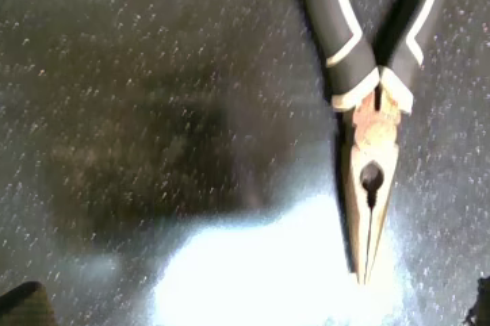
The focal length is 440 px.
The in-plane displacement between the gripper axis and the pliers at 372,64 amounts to 3.7cm to the right and 3.2cm up.
